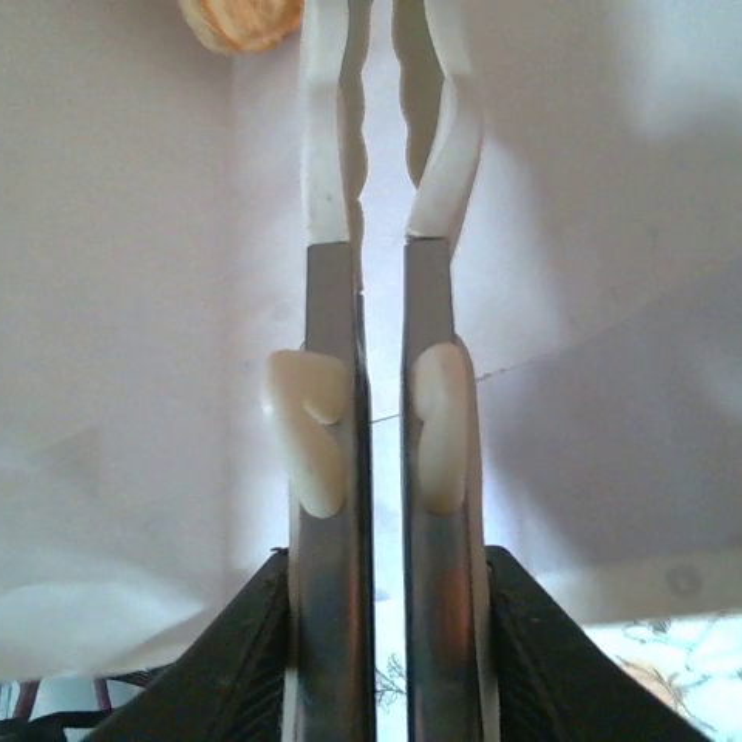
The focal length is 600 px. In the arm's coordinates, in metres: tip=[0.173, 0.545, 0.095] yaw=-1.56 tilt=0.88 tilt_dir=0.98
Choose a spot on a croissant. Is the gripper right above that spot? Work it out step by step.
Croissant: pixel (269, 23)
Where the gripper would land: (389, 578)
Error right in the picture ~ -0.124 m
Error up in the picture ~ 0.163 m
Picture right, in the arm's axes = (cos(yaw), sin(yaw)) = (cos(-1.56), sin(-1.56)) = (0.011, -1.000)
Picture up, in the arm's axes = (-sin(yaw), cos(yaw)) = (1.000, 0.011)
Move = error right * picture right + error up * picture up = -0.124 * (0.011, -1.000) + 0.163 * (1.000, 0.011) = (0.162, 0.126) m
Goal = tip + move = (0.173, 0.545) + (0.162, 0.126) = (0.335, 0.671) m
Distance to move = sqrt(0.162**2 + 0.126**2) = 0.205 m
Lined up (within 0.02 m)? 0.205 >= 0.02, so no
